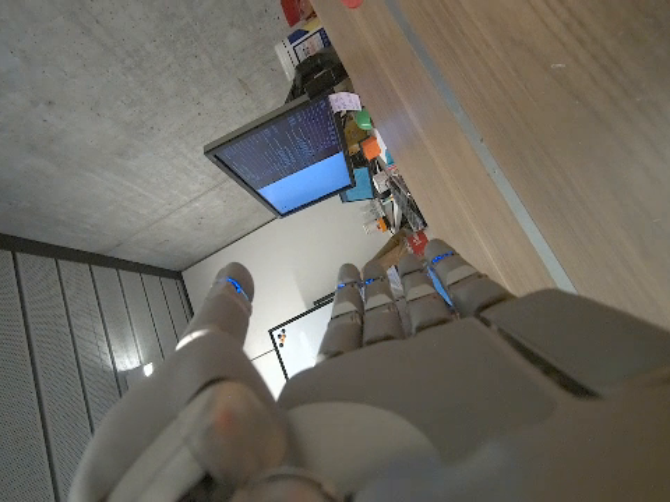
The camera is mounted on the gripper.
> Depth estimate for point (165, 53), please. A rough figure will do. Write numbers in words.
One hundred two centimetres.
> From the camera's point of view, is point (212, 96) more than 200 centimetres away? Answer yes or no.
No.
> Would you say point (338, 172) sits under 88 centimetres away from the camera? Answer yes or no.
No.
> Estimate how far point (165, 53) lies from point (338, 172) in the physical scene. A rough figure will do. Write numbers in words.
Seventy centimetres.
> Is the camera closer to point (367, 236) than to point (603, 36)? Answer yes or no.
No.
